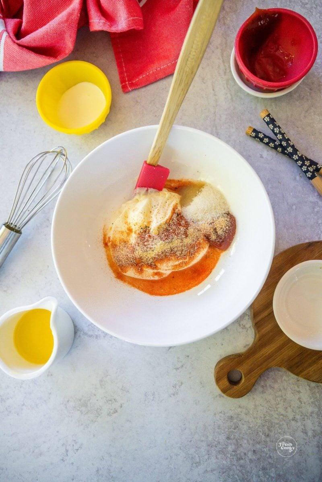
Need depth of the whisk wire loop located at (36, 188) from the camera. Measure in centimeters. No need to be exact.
51 cm

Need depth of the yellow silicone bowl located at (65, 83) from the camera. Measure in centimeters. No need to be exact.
50 cm

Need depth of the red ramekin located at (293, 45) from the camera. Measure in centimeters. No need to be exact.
48 cm

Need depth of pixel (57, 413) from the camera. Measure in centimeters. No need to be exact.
50 cm

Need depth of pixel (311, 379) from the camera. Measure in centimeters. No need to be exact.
48 cm

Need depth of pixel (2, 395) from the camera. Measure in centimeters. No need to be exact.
51 cm

